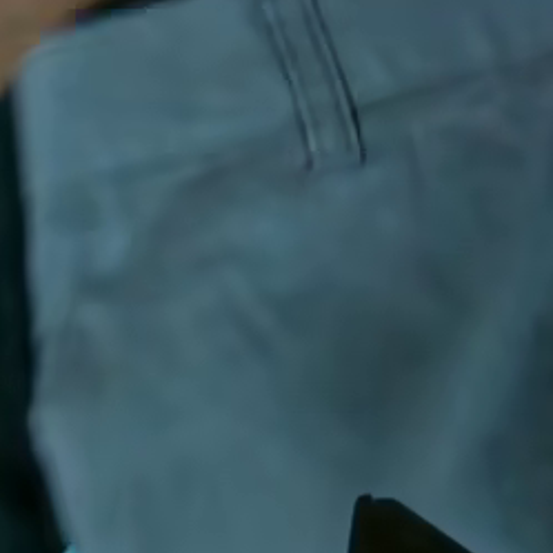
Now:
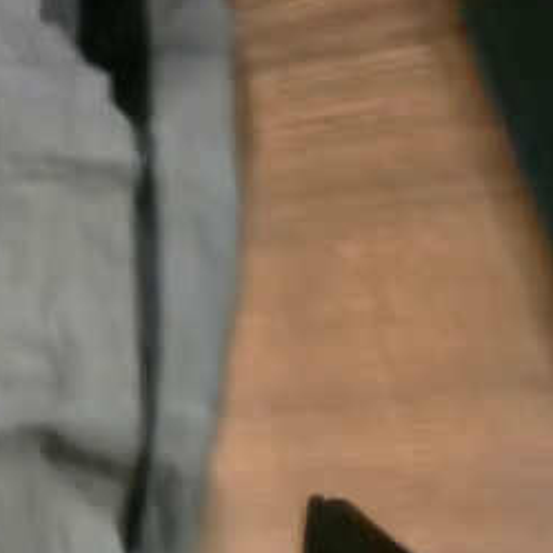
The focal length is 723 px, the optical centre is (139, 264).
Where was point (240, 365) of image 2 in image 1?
out of view
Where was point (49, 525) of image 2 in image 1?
out of view
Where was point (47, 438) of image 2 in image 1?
out of view
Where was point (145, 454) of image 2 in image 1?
out of view
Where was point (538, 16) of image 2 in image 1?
out of view
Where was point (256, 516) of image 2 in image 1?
out of view
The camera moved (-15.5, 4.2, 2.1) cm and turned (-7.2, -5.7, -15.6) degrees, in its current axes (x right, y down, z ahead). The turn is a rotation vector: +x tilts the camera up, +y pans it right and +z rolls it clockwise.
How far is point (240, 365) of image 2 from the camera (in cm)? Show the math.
In image 1: out of view, so can't triangulate
Depth by eye ≈ 21.7 cm
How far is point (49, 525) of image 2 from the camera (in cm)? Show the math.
In image 1: out of view, so can't triangulate
Depth by eye ≈ 23.5 cm
